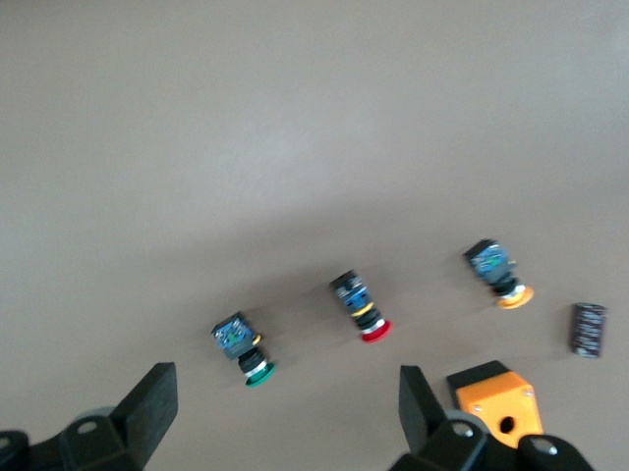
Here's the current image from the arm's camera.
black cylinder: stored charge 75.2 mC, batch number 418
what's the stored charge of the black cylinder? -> the black cylinder's stored charge is 75.2 mC.
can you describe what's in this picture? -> a plain grey surface holds three small button modules with green, red and yellow caps, a small black cylinder, and an orange and black block, with dark gripper fingers at the bottom edge.
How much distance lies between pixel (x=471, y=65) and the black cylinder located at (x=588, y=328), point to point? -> 343mm
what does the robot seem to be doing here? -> it looks like the gripper is getting ready to pick up one of the small parts on the surface.
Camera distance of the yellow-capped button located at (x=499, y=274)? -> 434mm
